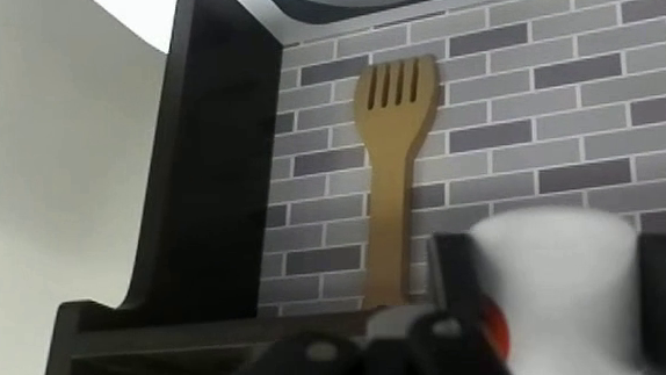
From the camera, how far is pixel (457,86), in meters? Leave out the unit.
0.44

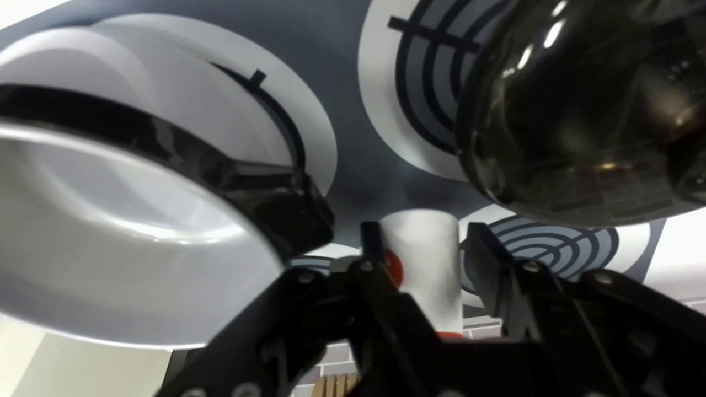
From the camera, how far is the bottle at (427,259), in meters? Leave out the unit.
0.16

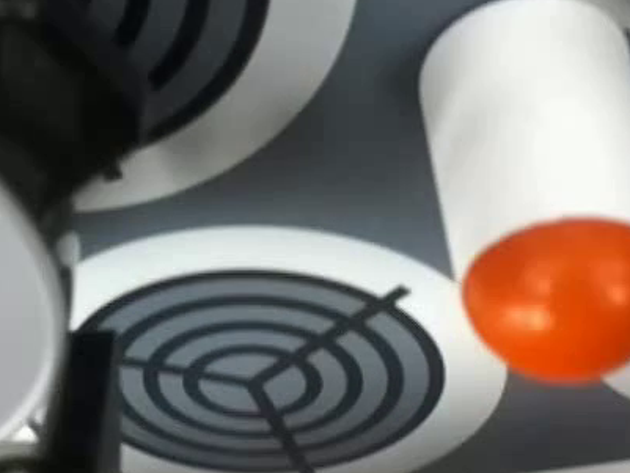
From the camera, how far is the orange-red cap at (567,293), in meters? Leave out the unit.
0.16

